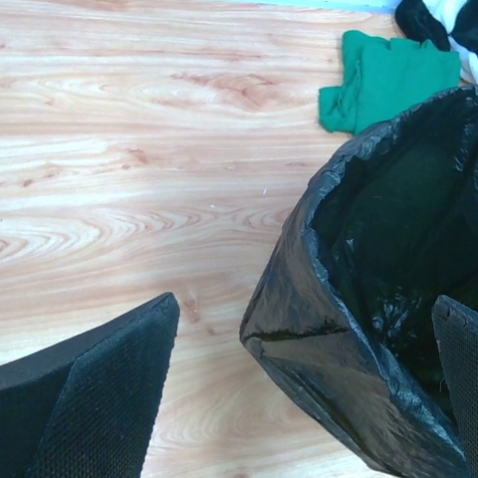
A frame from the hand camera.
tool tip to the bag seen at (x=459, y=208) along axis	15.6 cm
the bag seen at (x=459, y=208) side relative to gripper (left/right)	right
